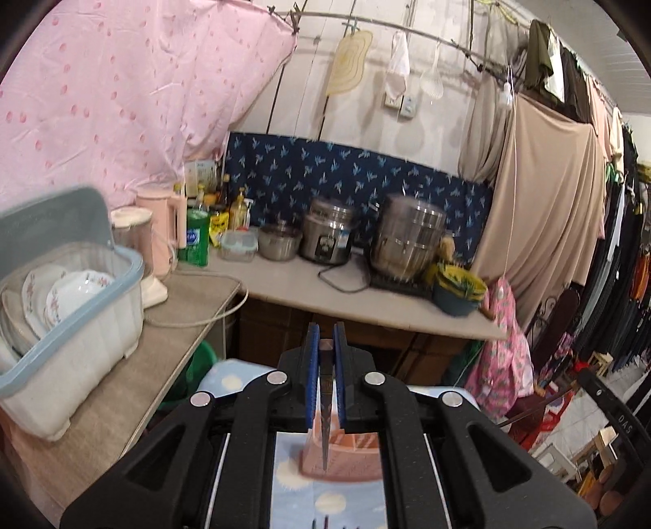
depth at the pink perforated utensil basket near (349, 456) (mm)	270
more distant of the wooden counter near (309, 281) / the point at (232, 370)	wooden counter near (309, 281)
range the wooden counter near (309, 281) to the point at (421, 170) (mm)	794
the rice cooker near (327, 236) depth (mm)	1009
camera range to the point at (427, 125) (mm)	1154
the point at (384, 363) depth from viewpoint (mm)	1135
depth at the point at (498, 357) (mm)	877
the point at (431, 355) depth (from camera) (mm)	982
